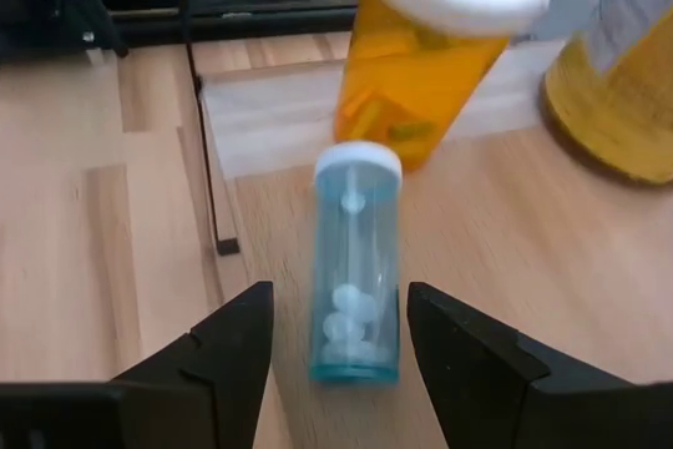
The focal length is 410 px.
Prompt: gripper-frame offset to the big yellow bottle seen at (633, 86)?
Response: 3.6 inches right, 2.1 inches up, 1.5 inches forward

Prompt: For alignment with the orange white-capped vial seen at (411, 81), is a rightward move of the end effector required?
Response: yes

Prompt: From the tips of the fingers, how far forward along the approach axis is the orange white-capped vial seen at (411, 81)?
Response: 0.7 inches

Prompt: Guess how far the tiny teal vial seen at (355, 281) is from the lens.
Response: 4.1 inches

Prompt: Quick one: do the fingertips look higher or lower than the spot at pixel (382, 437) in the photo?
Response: higher

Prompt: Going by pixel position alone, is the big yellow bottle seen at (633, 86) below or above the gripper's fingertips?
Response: above

